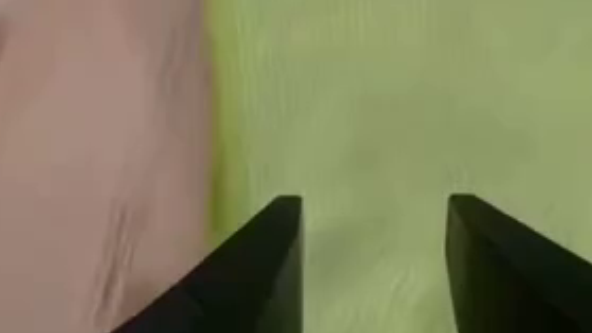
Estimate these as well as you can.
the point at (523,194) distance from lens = 0.15 m.
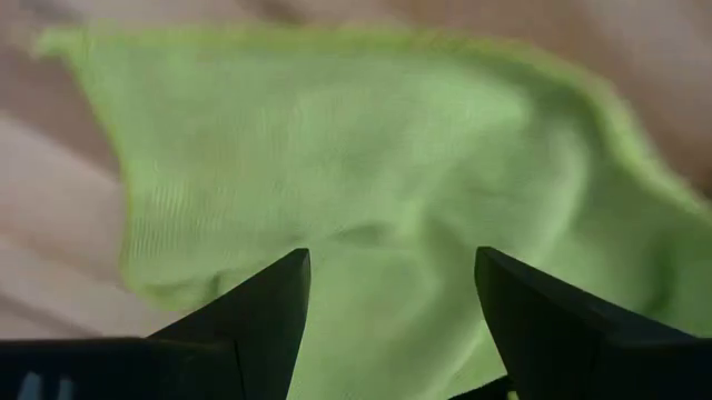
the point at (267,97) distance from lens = 0.11 m.
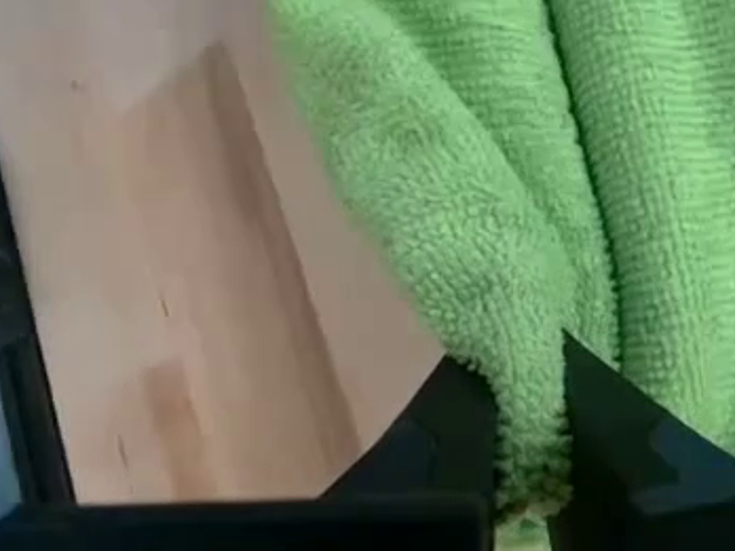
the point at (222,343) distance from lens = 0.17 m.
